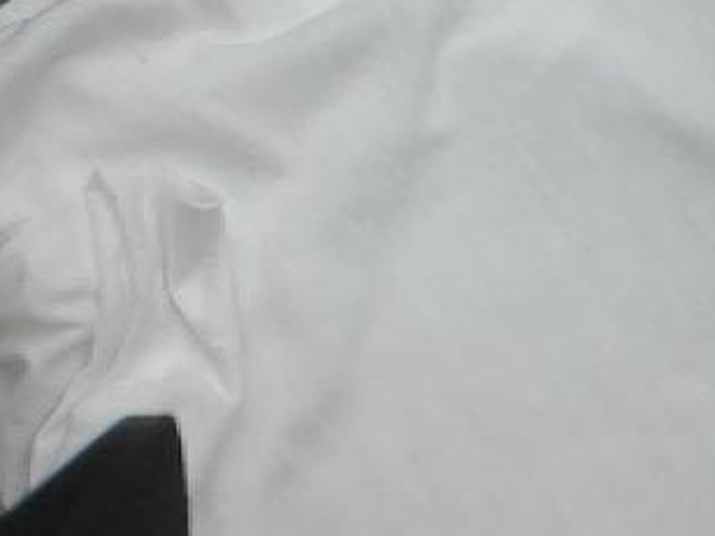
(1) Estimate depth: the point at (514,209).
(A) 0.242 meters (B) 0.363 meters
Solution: B
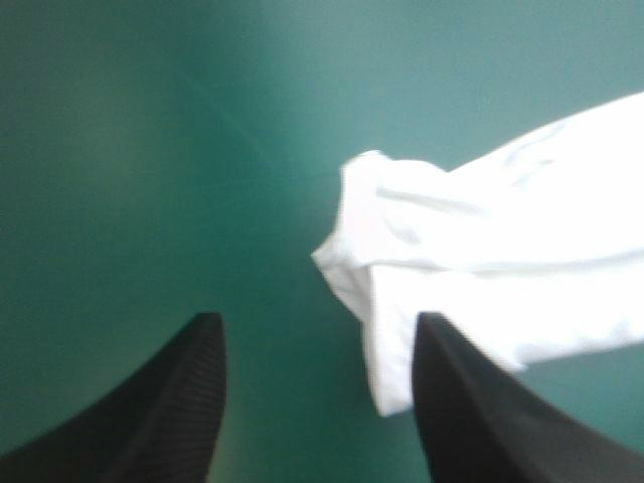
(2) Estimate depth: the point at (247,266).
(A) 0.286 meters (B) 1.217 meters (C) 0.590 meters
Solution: A
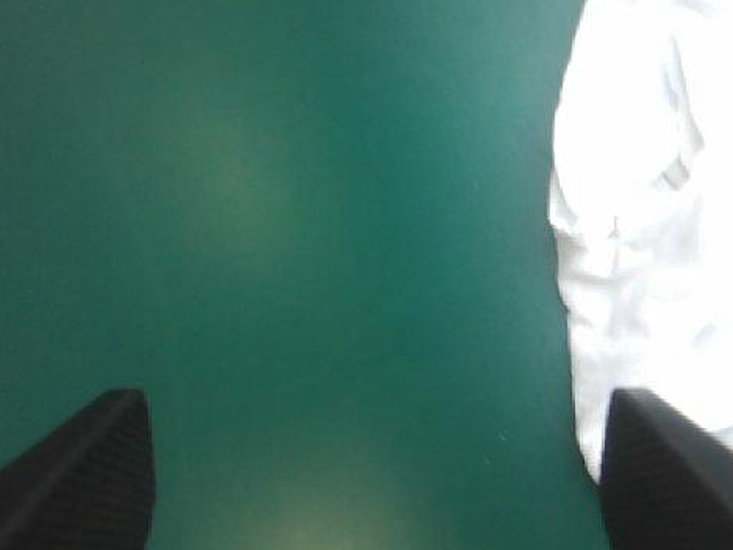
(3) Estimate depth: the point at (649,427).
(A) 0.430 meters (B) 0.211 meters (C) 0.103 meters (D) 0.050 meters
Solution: C
